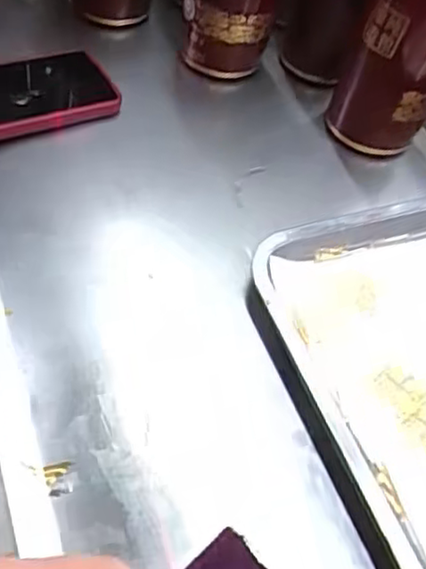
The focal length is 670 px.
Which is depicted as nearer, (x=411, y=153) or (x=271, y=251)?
(x=271, y=251)

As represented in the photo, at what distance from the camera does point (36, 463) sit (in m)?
0.363

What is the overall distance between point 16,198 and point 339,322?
0.811ft

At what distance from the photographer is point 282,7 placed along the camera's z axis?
2.090 feet

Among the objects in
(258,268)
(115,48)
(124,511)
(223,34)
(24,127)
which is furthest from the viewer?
(115,48)

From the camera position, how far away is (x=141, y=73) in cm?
60.7

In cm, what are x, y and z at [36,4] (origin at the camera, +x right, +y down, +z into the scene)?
(-17.8, -28.2, 65.9)

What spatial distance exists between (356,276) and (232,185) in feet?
0.399

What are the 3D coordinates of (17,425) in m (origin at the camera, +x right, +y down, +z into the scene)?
(-0.112, 0.081, 0.372)

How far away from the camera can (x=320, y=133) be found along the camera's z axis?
0.597 m

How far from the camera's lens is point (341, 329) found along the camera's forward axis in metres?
0.449

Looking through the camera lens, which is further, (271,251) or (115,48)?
(115,48)

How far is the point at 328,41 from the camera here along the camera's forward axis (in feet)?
2.009

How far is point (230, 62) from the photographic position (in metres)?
0.607

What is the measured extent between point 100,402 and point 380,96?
350mm

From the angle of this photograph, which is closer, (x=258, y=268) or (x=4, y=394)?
(x=4, y=394)

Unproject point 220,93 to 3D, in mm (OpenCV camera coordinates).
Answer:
(6, -174, 611)

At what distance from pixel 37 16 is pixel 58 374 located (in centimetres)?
39.4

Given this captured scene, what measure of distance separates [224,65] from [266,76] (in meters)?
0.050

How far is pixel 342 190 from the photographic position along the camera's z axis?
0.560m

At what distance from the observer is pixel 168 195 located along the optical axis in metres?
0.511

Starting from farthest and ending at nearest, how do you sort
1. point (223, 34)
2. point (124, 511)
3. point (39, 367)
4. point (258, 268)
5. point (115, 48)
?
point (115, 48) > point (223, 34) > point (258, 268) > point (39, 367) > point (124, 511)

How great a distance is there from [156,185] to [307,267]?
0.134m
